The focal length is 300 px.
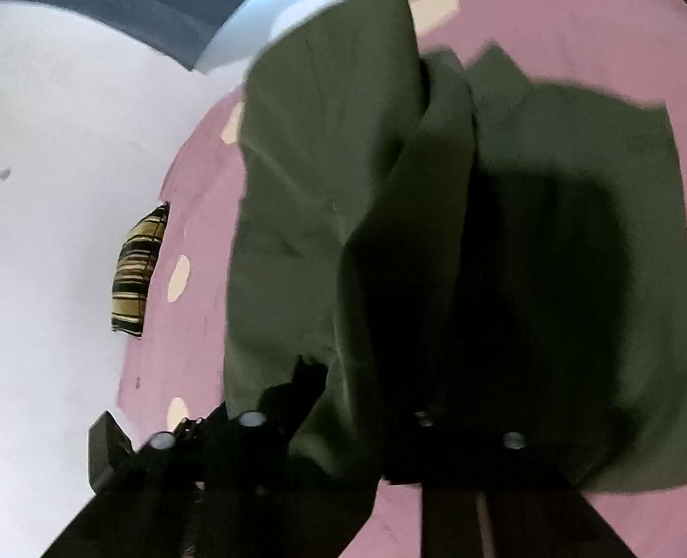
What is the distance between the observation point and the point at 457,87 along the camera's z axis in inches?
5.85

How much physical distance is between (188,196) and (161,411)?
0.479 metres

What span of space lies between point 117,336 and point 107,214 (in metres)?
0.524

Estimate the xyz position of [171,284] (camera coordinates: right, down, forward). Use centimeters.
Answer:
(-35.5, 1.0, 55.7)

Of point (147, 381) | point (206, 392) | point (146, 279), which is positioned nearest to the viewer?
point (206, 392)

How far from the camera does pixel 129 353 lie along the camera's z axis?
93.9 cm

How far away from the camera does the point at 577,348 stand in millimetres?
93

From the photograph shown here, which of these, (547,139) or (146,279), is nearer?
(547,139)

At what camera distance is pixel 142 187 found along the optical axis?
1.111 m

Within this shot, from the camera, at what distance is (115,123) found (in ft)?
2.858

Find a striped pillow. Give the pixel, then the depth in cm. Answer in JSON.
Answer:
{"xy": [138, 270], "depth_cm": 76.2}

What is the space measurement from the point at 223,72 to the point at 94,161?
2.464 feet

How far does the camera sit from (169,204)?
2.715ft

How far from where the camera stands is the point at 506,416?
0.104 m

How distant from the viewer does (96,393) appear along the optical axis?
87.1 cm

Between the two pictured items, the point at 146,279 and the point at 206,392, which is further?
the point at 146,279

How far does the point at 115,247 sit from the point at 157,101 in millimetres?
629

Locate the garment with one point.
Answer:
(436, 216)

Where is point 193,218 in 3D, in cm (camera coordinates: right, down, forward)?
(-29.3, -12.1, 53.8)
